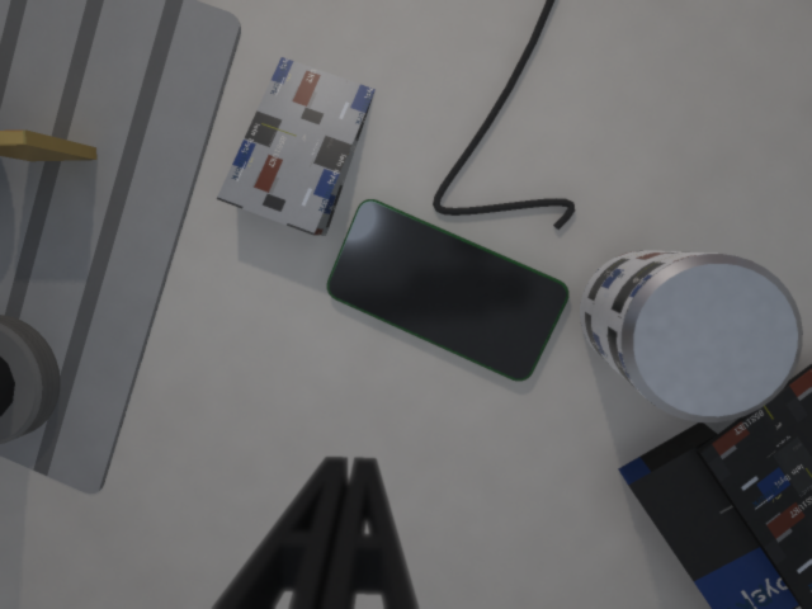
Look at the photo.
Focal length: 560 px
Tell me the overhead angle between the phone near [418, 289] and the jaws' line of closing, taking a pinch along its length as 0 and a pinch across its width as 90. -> 22 deg
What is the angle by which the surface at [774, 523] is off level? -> 15 deg
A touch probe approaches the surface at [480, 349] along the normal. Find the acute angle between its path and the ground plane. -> 90 deg
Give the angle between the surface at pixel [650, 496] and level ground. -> 0 deg
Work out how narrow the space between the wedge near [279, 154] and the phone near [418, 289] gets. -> 13mm
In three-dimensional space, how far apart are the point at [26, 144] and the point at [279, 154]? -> 140mm
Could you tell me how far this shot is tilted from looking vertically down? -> 9 deg
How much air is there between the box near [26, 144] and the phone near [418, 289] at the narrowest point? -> 178mm
